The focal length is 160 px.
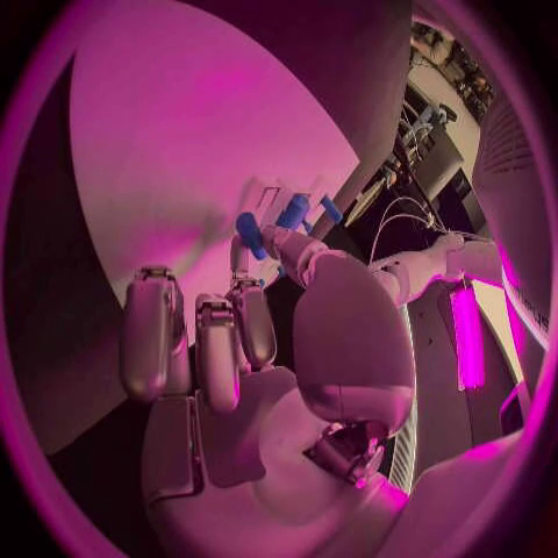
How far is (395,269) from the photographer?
0.31 meters

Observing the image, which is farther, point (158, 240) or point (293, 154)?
point (293, 154)

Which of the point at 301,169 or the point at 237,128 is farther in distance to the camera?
the point at 301,169

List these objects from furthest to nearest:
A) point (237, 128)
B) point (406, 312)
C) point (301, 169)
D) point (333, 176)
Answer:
point (406, 312) > point (333, 176) > point (301, 169) > point (237, 128)

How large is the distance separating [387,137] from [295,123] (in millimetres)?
413

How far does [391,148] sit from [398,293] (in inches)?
18.26

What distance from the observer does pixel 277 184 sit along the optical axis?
4.83 inches

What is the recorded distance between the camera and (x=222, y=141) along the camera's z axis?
0.07m

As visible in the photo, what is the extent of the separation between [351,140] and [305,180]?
10.2 centimetres

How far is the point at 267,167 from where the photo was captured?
116 mm

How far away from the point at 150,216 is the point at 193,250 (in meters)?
0.05

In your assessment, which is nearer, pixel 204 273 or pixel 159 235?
pixel 159 235

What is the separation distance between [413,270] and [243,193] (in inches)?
16.33

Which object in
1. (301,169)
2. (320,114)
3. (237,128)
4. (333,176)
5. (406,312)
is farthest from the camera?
(406,312)

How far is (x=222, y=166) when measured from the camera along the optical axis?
86 millimetres

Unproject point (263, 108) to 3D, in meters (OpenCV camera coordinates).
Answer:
(-0.007, -0.081, 0.073)

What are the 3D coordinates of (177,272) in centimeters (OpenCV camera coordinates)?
(-8.4, -0.4, 12.0)

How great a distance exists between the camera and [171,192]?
0.232 ft

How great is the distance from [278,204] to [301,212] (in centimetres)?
2.5

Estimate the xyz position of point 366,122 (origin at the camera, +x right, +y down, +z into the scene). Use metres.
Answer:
(0.139, -0.189, 0.168)

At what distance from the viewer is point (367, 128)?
0.19 meters

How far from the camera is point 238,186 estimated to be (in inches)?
4.30

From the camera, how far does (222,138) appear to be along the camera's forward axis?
0.07 metres
